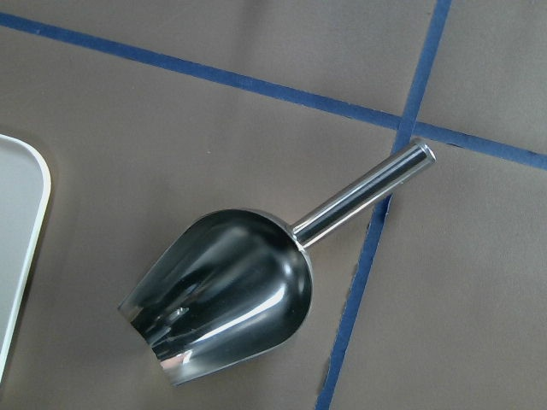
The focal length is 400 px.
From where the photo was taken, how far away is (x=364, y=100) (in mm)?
285

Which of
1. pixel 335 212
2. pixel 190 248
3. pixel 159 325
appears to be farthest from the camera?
pixel 159 325

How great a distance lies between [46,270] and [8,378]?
0.094 metres

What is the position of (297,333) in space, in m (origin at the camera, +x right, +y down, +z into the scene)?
(0.017, 0.097, 0.293)

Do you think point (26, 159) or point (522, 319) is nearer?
point (522, 319)

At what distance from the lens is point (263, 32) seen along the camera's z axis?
290 mm

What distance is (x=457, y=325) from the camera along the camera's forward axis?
0.931ft

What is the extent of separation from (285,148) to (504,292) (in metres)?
0.187

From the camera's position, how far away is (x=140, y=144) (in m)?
0.300

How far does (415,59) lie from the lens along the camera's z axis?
0.923 ft

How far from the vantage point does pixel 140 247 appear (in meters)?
0.302

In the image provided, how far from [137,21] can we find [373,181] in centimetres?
21.4

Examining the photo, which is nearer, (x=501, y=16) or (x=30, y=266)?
(x=501, y=16)

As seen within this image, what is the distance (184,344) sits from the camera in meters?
0.284

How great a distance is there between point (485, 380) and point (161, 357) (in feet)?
0.772

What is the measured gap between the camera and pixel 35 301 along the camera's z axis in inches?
12.16

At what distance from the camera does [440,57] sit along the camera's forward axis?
0.280m

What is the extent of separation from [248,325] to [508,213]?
0.199 metres

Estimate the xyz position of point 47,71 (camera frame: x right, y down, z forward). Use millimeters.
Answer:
(-175, -102, 304)

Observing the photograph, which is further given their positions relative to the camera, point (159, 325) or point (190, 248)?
point (159, 325)

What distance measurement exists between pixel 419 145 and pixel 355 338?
0.149 m

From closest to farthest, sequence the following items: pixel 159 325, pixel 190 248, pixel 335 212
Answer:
pixel 335 212
pixel 190 248
pixel 159 325

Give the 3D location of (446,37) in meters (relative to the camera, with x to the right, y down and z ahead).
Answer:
(0.122, -0.118, 0.279)
